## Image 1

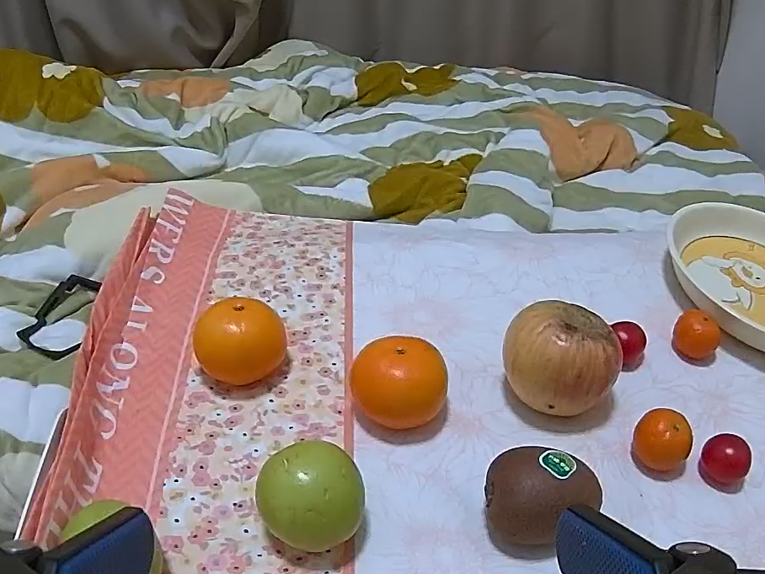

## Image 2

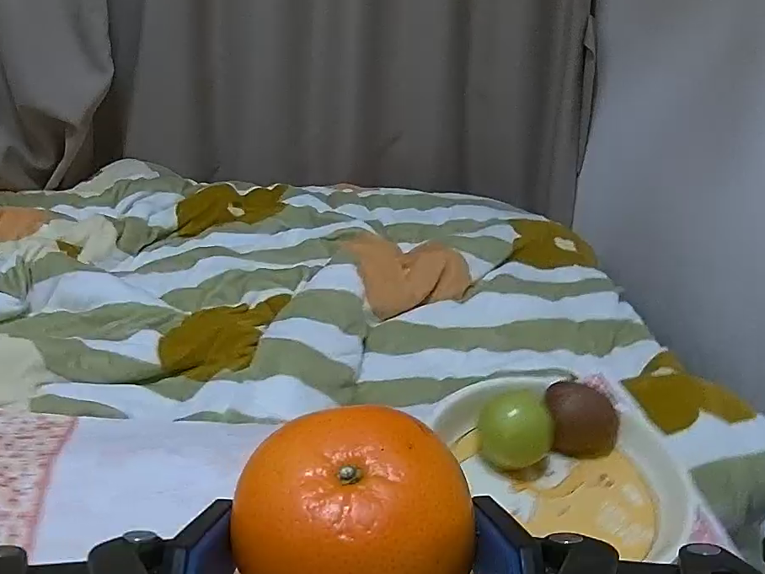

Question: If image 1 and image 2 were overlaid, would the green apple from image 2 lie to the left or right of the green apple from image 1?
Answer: Right.

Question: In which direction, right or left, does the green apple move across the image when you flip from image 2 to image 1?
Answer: Left.

